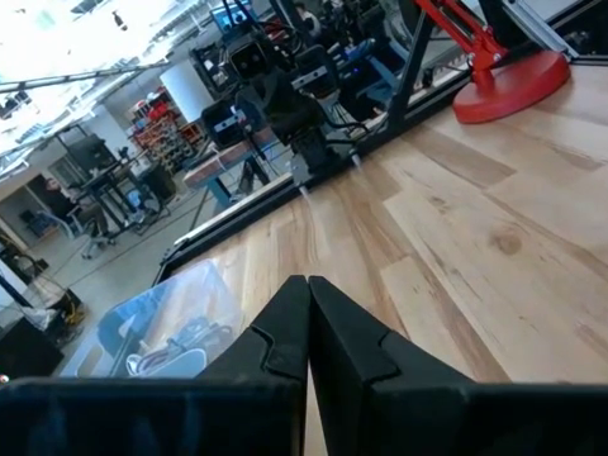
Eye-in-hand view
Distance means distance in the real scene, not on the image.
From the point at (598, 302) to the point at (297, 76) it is 0.430 m.
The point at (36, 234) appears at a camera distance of 4.835 m.
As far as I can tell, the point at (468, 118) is 0.619 m from the camera.
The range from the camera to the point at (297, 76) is 0.561 m.
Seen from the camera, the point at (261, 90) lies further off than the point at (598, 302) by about 0.276 m.
